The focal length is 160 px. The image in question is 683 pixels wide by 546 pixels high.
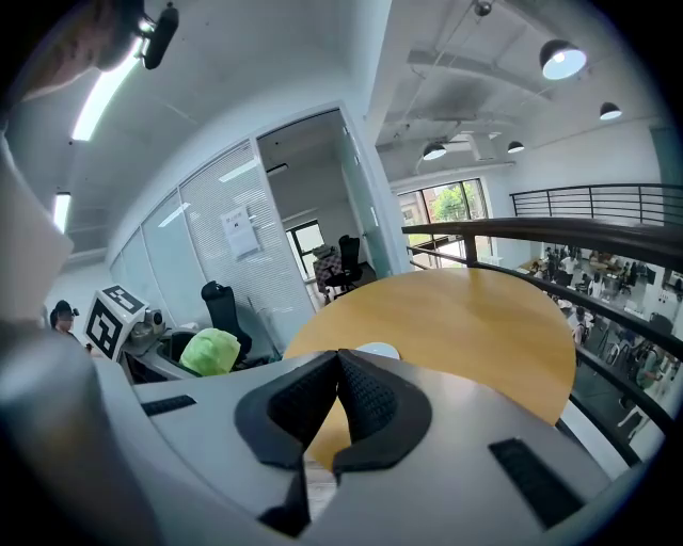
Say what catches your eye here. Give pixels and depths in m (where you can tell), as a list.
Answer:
- cabbage (210,351): 0.144 m
- dish (374,351)

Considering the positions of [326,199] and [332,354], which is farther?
[326,199]

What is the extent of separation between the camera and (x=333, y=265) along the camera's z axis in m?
2.995

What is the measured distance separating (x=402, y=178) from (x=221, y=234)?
4500mm

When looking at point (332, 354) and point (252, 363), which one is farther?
point (252, 363)

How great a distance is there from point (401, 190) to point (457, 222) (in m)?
4.196

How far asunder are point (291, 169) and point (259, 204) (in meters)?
2.982

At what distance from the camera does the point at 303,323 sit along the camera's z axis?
65.31 inches

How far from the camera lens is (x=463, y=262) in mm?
853

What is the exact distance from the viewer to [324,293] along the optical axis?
317.9 cm

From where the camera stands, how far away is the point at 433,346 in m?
0.385

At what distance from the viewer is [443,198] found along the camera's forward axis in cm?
470.5

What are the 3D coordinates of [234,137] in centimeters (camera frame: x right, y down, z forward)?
(-112.6, -138.5, 120.8)

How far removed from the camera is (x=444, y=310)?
0.510 metres

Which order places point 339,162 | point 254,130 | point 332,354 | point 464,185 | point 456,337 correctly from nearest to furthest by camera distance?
1. point 332,354
2. point 456,337
3. point 254,130
4. point 339,162
5. point 464,185

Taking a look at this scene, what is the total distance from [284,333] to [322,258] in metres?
1.776

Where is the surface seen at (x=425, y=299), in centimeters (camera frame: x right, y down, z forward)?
(36.0, 13.2, 63.7)

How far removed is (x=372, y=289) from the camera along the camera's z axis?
0.945 meters
